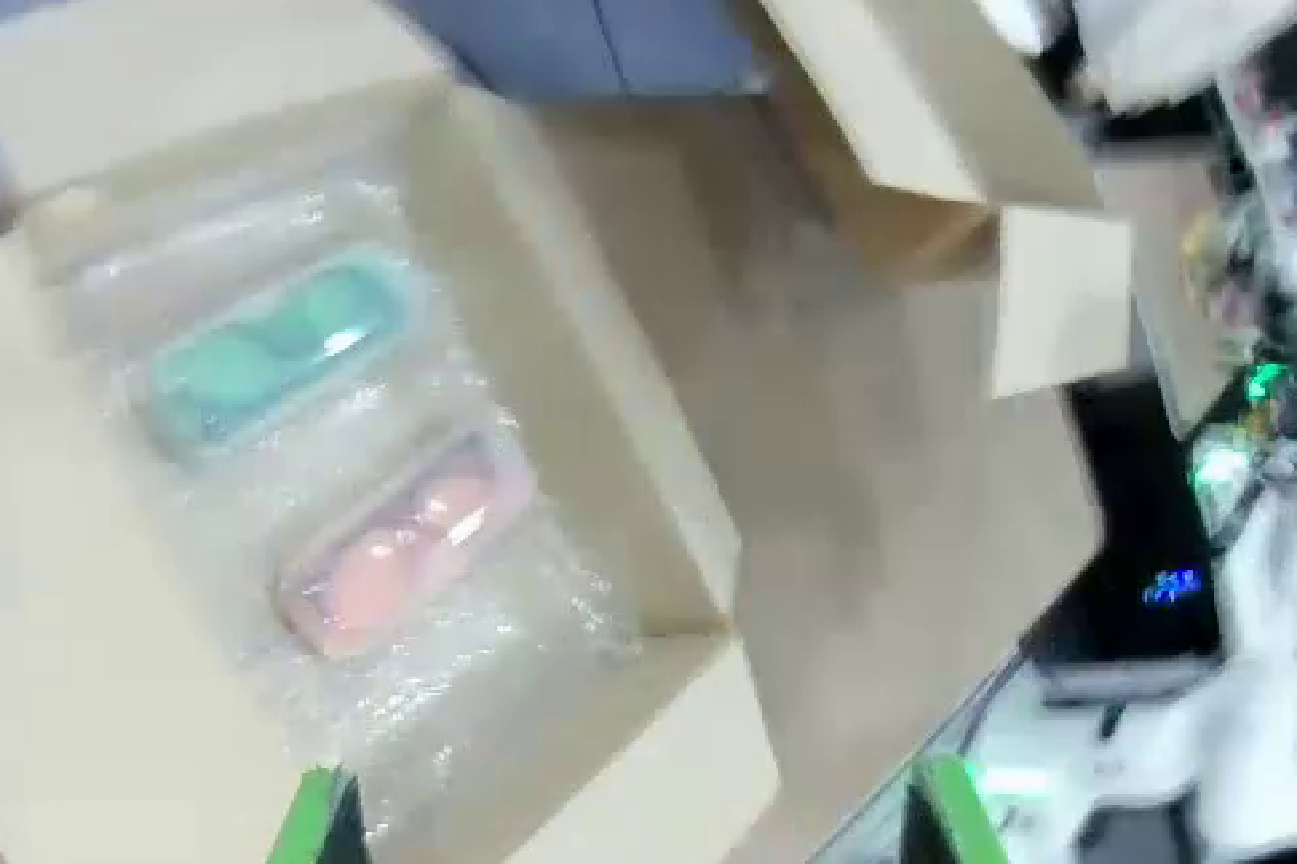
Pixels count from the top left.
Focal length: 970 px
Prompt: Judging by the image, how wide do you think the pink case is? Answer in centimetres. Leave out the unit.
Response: 6

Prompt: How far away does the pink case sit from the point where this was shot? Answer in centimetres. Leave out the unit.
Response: 52

